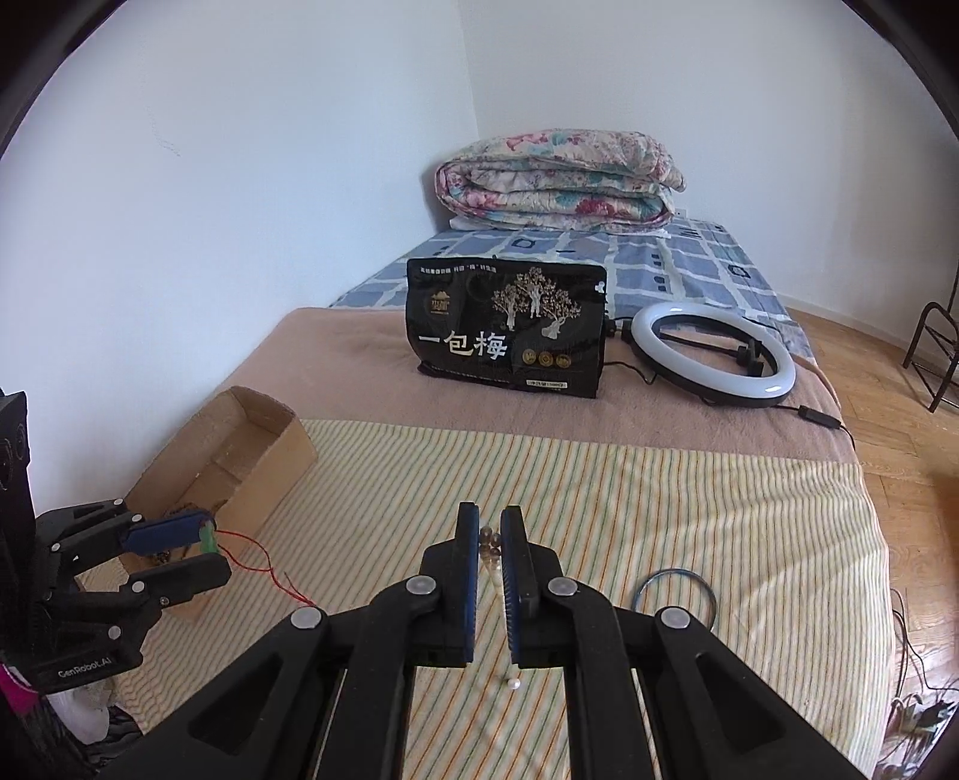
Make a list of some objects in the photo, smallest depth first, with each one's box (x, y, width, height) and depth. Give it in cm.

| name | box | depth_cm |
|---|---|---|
| white ring light | [631, 302, 165, 105] | 35.5 |
| cardboard box | [120, 386, 197, 234] | 39.1 |
| black plastic bag | [406, 257, 200, 141] | 39.7 |
| folded floral quilt | [436, 130, 249, 103] | 84.4 |

